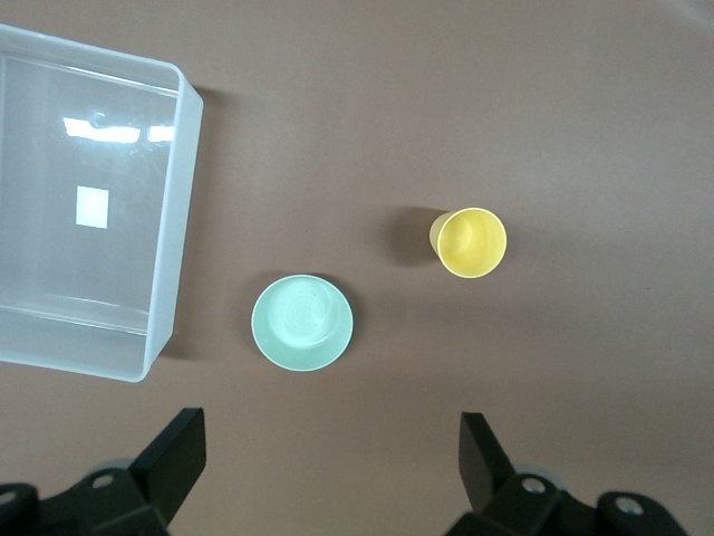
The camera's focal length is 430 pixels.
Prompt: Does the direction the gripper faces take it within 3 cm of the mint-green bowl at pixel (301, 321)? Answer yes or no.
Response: No

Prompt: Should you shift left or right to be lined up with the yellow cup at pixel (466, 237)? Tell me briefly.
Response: Looks like right.

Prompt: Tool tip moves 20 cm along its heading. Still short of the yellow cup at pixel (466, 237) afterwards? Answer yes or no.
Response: Yes

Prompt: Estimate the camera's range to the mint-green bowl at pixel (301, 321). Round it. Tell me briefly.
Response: 56 cm or so.

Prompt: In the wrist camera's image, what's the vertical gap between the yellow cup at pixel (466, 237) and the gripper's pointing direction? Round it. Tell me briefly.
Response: 7 cm up relative to the gripper axis.

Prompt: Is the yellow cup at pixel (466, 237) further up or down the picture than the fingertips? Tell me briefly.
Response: In the picture, the yellow cup at pixel (466, 237) appears further up.

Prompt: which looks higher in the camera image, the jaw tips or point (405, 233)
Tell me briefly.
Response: In the camera image, point (405, 233) appears higher than the jaw tips.

